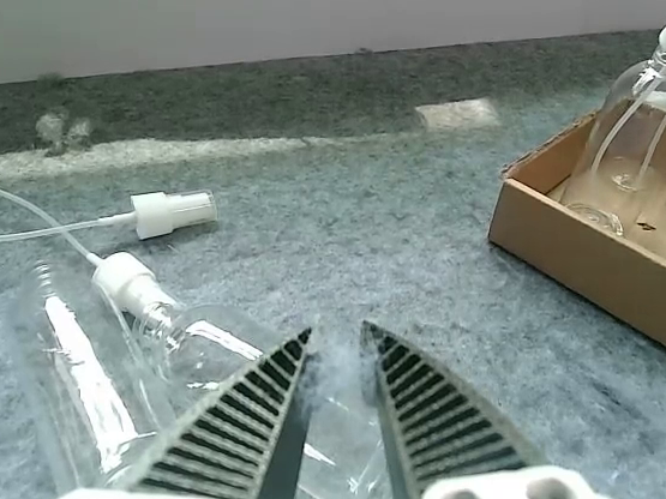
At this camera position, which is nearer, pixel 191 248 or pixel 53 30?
pixel 191 248

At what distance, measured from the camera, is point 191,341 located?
243mm

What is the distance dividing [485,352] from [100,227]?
20.9 centimetres

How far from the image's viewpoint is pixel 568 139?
0.314 m

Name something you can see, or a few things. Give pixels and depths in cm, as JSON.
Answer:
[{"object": "cardboard box", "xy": [615, 271], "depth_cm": 24.9}]

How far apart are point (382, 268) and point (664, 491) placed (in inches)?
6.00

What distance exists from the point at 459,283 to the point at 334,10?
272 mm

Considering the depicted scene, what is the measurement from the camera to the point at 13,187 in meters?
0.315

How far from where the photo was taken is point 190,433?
0.316ft

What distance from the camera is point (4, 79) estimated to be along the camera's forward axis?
1.313 feet

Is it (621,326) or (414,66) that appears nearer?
(621,326)

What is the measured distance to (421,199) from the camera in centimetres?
32.4

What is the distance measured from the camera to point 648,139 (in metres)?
0.267

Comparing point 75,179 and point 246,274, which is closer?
point 246,274

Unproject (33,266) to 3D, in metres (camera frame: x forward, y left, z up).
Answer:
(0.271, 0.147, -0.009)

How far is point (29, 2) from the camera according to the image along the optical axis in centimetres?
37.4

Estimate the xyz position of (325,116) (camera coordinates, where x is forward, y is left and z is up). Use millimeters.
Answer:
(388, 5, 95)

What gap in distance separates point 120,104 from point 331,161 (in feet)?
0.517
